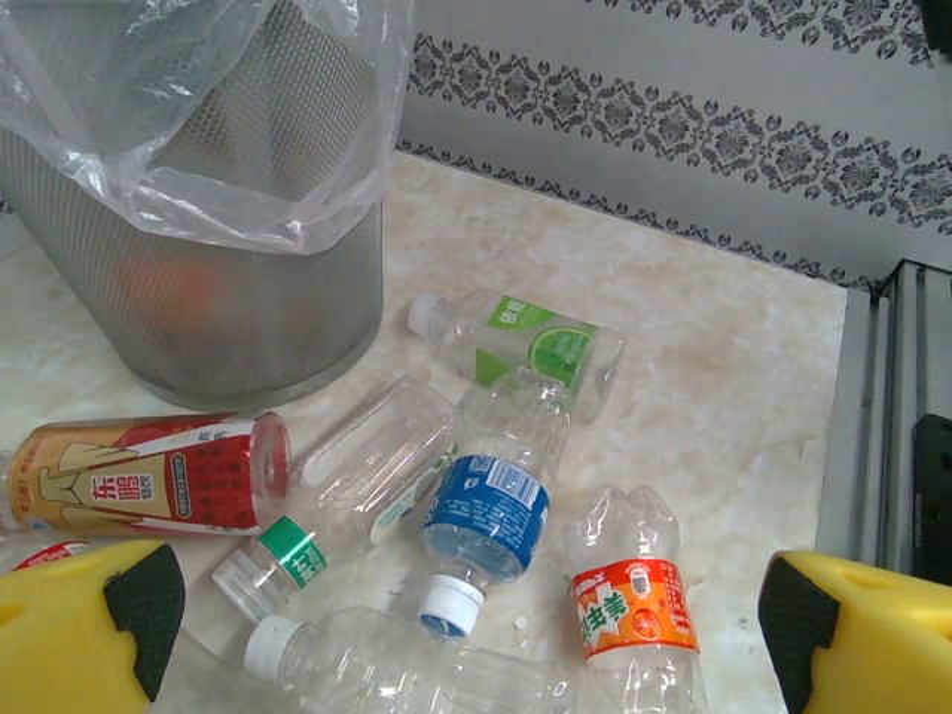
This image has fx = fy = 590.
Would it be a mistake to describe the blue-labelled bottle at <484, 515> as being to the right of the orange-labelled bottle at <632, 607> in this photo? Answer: yes
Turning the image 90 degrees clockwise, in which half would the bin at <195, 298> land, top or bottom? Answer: top
